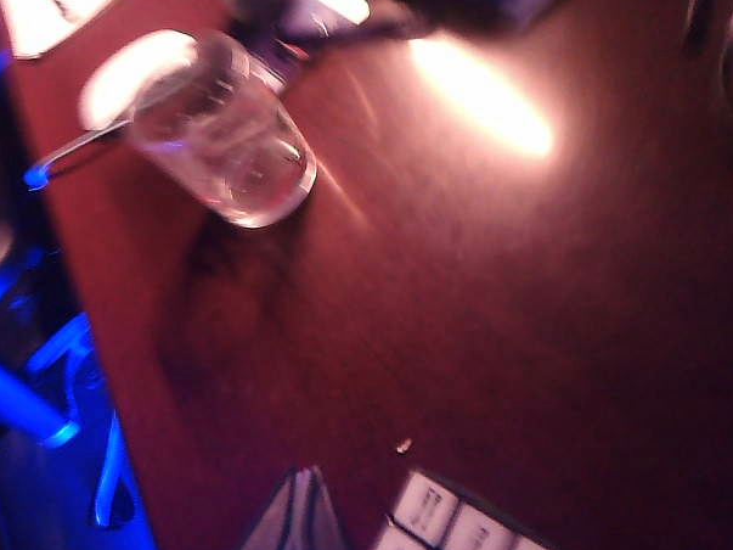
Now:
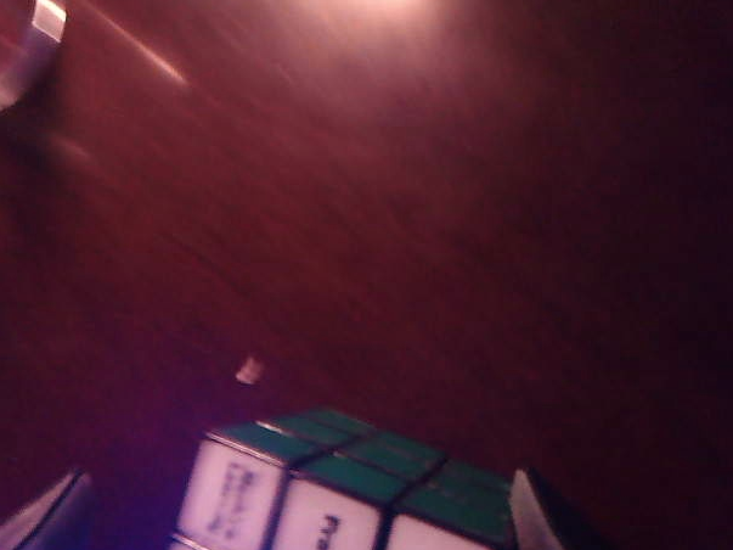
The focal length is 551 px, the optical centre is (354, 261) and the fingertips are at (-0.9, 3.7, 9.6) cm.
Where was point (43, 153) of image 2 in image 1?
[283, 265]
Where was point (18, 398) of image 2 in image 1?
[242, 427]
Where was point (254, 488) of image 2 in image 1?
[441, 505]
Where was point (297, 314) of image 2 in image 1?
[442, 413]
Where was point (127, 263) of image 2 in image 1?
[331, 353]
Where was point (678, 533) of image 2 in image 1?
out of view
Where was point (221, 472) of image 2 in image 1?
[423, 492]
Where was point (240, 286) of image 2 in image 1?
[406, 385]
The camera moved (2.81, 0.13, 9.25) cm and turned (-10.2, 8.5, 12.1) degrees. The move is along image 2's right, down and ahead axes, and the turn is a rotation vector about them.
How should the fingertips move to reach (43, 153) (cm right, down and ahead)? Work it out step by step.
In image 1: (283, 265)
Lens distortion: small
With the camera's turn undone = (283, 265) rotated by (10.2, -8.5, -12.1) degrees = (189, 190)
Parallax in x = 189 - 43 = 146 px
Pixels from centre = 189 - 354 = -165 px
Depth = (focal length * move right - pixels from centre * move ahead) / parallax = (551 * 2.81 - (-165) * 9.25) / 146 = (1548.31 - (-1526.25)) / 146 = 3074.56 / 146 = 21.1 cm
Right of the camera = (x - centre x) * depth / focal length = (43 - 354) * 21.1 / 551 = -11.9 cm
Down from the camera = (y - centre y) * depth / focal length = (153 - 261) * 21.1 / 551 = -4.1 cm
From the fingertips = (right, down, depth) - fingertips = (-11.9, -4.1, 21.1) - (-0.9, 3.7, 9.6) = (-11.0, -7.8, 11.5) cm
Between the fingers? no
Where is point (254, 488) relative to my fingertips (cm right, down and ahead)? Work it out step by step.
In image 1: (441, 505)
Lens distortion: small
With the camera's turn undone = (441, 505) rotated by (10.2, -8.5, -12.1) degrees = (392, 379)
Parallax in x = 392 - 254 = 138 px
Pixels from centre = 392 - 354 = 38 px
Depth = (focal length * move right - pixels from centre * move ahead) / parallax = (551 * 2.81 - 38 * 9.25) / 138 = (1548.31 - 351.5) / 138 = 1196.81 / 138 = 8.7 cm
Right of the camera = (x - centre x) * depth / focal length = (254 - 354) * 8.7 / 551 = -1.6 cm
Down from the camera = (y - centre y) * depth / focal length = (488 - 261) * 8.7 / 551 = 3.6 cm
From the fingertips = (right, down, depth) - fingertips = (-1.6, 3.6, 8.7) - (-0.9, 3.7, 9.6) = (-0.7, -0.1, -0.9) cm
Between the fingers? yes
